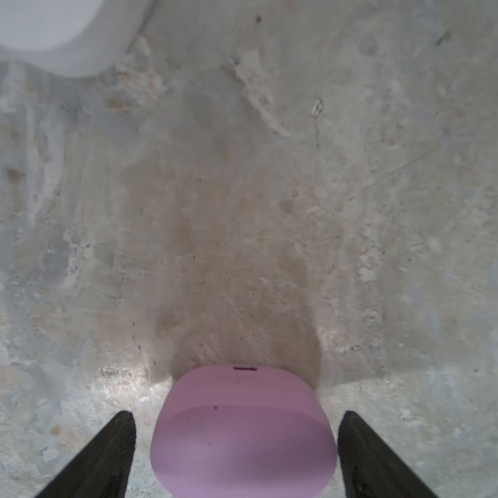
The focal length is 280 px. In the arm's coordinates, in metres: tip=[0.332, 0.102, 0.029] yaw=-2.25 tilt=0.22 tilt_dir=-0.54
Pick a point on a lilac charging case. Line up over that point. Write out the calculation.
Lilac charging case: pixel (244, 438)
Going straight down, the gripper lands at: (227, 429)
Error right in the picture ≈ 0.005 m
Error up in the picture ≈ 0.007 m (measured parallel to the ground, though from here the point appears below the landing spot)
Picture right, in the arm's axes = (cos(yaw), sin(yaw)) = (cos(-2.25), sin(-2.25)) = (-0.628, -0.778)
Picture up, in the arm's axes = (-sin(yaw), cos(yaw)) = (0.778, -0.628)
Move = error right × picture right + error up × picture up = 0.005 × (-0.628, -0.778) + 0.007 × (0.778, -0.628) = (0.002, -0.008) m
Goal = tip + move = (0.332, 0.102) + (0.002, -0.008) = (0.334, 0.094) m
Length of the move = √(0.002² + (-0.008)²) = 0.008 m
Lined up before moving (within 0.02 m)? 0.008 < 0.02, so yes
